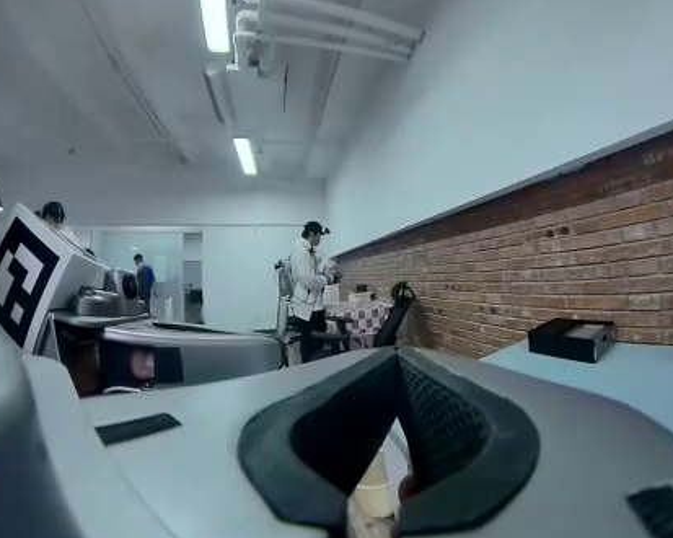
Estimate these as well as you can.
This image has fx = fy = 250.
- I need the actual distance from pixel [375, 258] to pixel [315, 79], not the on-screen one.
[1] 2.20 m
[2] 1.11 m
[3] 0.56 m
- [1] 2.20 m
- In this image, is pixel [315, 79] over 1 m away from the camera?
[1] Yes
[2] No
- [1] Yes
- What's the spatial distance between pixel [404, 274] and pixel [364, 261]?
[1] 0.80 m
[2] 1.71 m
[3] 0.55 m
[4] 1.17 m
- [4] 1.17 m
- Say the depth of pixel [364, 261].
[1] 15.54 m
[2] 3.27 m
[3] 5.50 m
[4] 9.25 m
- [2] 3.27 m
- Tell me the distance from the viewpoint to pixel [505, 178].
[1] 1.60 m
[2] 0.82 m
- [2] 0.82 m
